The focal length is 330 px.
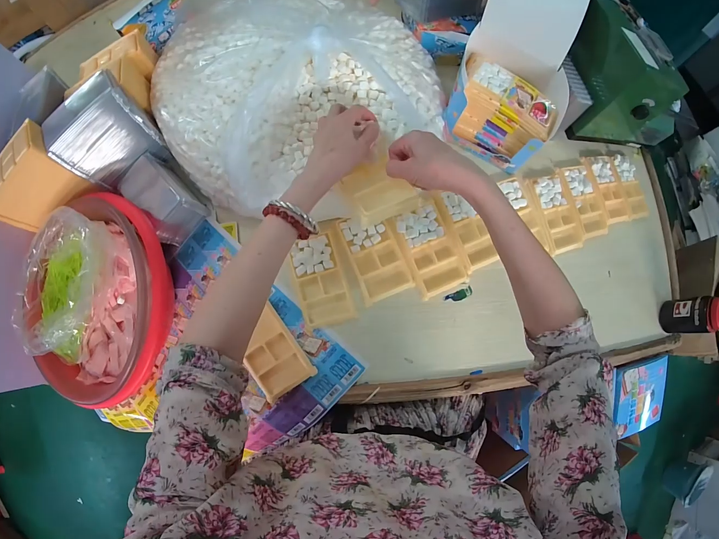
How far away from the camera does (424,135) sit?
34.9 cm

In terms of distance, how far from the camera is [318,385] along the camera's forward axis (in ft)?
1.502

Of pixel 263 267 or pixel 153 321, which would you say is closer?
pixel 263 267

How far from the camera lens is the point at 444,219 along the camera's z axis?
0.494m

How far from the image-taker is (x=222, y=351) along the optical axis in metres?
0.282

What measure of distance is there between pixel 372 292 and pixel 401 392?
0.498 ft

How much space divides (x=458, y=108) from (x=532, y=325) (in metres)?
0.311

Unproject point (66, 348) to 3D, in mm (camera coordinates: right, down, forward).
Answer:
(-433, 112, 340)

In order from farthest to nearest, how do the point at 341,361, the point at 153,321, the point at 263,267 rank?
the point at 341,361
the point at 153,321
the point at 263,267

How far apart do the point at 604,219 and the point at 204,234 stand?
2.331ft

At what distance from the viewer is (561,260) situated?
0.488 m

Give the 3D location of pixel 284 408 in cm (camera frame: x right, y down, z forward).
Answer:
(-10.6, 20.1, 44.4)

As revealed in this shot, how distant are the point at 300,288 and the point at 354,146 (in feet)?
0.750

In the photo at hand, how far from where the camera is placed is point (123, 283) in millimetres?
389

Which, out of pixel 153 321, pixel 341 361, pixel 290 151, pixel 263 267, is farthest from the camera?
pixel 341 361

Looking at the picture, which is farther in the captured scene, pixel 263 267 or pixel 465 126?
pixel 465 126

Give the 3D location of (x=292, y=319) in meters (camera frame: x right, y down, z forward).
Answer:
(-0.099, 0.073, 0.481)

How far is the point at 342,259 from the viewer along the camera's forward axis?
0.487 m

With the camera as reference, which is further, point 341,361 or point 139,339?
point 341,361

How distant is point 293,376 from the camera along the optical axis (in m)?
0.436

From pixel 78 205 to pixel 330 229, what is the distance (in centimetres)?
39.4

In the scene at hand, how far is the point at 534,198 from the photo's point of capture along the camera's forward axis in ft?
1.648

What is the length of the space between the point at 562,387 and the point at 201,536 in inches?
12.31
